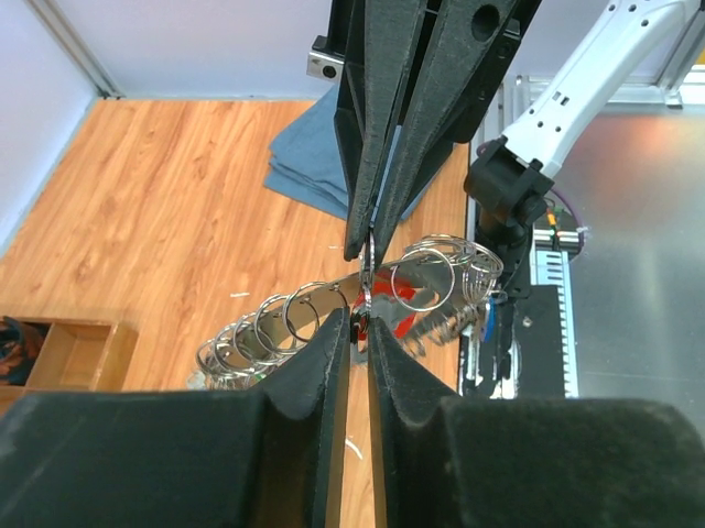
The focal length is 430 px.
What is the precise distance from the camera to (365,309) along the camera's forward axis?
142 mm

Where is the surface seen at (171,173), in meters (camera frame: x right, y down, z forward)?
(-0.312, -0.157, 0.710)

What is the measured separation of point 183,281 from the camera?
60.7 cm

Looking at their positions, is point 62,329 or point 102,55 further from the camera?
point 102,55

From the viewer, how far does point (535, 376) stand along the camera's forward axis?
1.602ft

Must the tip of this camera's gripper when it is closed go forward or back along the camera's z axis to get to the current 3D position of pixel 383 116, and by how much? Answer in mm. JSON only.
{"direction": "back", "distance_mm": 18}

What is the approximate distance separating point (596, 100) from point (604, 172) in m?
0.233

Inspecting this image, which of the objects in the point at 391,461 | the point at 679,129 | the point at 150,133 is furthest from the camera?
the point at 150,133

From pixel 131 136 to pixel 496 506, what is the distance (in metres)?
0.882

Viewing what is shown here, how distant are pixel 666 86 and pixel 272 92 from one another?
671 millimetres

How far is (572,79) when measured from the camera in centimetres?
41.8

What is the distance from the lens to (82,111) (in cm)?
82.3

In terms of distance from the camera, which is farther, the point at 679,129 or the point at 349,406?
the point at 679,129

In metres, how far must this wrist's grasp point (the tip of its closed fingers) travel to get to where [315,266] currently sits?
0.448

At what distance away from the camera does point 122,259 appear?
638mm

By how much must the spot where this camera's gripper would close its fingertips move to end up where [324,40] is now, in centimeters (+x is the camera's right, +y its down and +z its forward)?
(-1.4, -11.7, 3.5)

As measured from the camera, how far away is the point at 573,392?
47.6cm

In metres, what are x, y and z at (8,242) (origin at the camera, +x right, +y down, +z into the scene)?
(-0.563, -0.041, 0.681)

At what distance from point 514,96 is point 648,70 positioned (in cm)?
20.1

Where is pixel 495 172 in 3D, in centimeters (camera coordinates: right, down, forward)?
(14.6, -10.3, 46.1)

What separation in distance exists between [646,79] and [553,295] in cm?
42.2

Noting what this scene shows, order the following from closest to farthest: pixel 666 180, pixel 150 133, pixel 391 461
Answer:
1. pixel 391 461
2. pixel 666 180
3. pixel 150 133

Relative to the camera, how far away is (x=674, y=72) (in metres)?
0.649

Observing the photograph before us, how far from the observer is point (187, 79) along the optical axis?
827mm

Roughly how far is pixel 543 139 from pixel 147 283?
545mm

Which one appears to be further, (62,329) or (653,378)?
(62,329)

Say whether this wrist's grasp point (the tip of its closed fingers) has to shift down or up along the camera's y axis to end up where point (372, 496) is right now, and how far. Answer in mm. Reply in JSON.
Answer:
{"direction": "down", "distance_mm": 18}
